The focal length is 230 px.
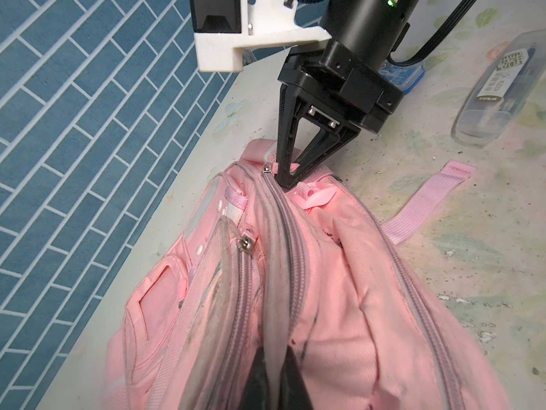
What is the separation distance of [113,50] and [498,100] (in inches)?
26.41

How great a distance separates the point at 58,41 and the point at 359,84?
58.4cm

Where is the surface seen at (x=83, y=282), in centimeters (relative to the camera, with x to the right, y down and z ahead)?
(-42.0, 16.1, 49.6)

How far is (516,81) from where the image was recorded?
0.251m

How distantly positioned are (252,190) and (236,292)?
10.2cm

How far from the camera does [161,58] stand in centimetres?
59.5

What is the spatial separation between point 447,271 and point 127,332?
41.8 cm

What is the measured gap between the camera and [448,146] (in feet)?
0.880

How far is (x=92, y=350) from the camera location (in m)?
0.421

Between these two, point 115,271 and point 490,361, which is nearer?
point 490,361

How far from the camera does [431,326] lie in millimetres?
131

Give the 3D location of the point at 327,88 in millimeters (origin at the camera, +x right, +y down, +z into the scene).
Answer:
(38, -75, 167)

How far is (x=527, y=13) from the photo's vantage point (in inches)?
12.15

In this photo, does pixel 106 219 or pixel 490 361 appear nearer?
pixel 490 361

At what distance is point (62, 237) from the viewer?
0.467m

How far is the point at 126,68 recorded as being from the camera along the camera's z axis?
1.762ft

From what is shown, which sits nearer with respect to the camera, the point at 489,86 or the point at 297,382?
the point at 297,382
